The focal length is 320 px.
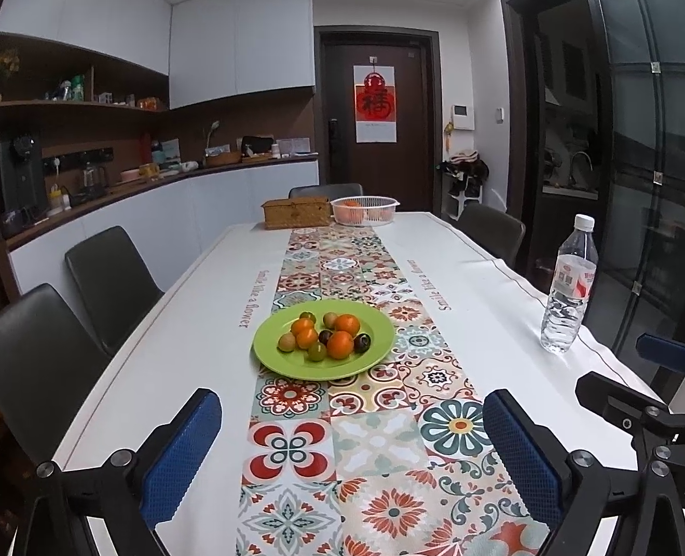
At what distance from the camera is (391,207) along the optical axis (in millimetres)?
1155

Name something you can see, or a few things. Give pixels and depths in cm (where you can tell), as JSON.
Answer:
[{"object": "green plate", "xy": [324, 339], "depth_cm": 47.2}, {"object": "clear water bottle", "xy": [568, 288]}, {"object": "woven box", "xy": [296, 212], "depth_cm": 118.4}, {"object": "white basket", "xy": [365, 209], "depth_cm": 112.8}]

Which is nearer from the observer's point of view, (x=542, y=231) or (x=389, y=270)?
(x=389, y=270)

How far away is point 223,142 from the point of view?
6.959 ft

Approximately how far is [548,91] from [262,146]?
225.8 cm

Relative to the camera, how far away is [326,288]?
0.692 meters

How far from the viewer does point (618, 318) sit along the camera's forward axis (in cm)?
110.7

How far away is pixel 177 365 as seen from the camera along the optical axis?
45.2cm

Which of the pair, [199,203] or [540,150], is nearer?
[540,150]

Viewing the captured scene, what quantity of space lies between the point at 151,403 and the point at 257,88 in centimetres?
200.6

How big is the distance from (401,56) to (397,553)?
113.38 inches

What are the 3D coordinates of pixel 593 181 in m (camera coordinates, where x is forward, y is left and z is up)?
(2.327, -2.452, 1.009)

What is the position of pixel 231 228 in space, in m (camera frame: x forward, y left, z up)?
(1.277, 0.465, 0.212)

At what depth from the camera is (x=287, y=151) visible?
7.133ft

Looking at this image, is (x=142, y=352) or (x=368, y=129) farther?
(x=368, y=129)

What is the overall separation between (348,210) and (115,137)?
5.511 feet

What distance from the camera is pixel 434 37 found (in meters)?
1.938

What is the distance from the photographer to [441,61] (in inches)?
79.69
